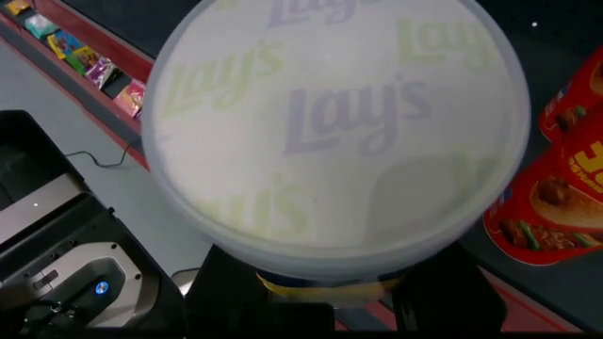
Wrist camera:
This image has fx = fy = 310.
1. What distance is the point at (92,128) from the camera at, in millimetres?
About 1452 mm from the camera.
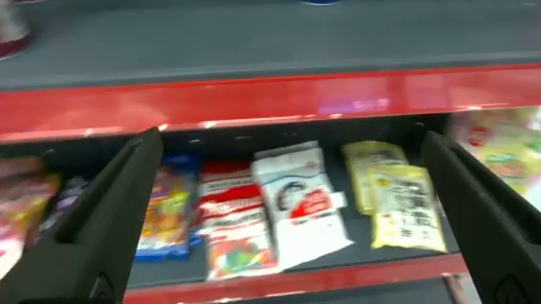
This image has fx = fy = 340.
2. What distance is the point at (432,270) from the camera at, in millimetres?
About 631 mm from the camera.
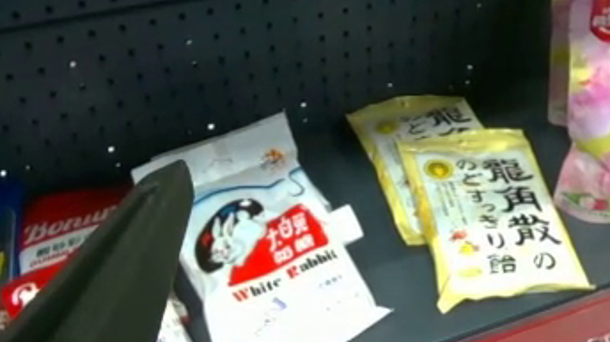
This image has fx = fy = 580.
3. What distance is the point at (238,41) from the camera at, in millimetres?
About 545 mm from the camera.
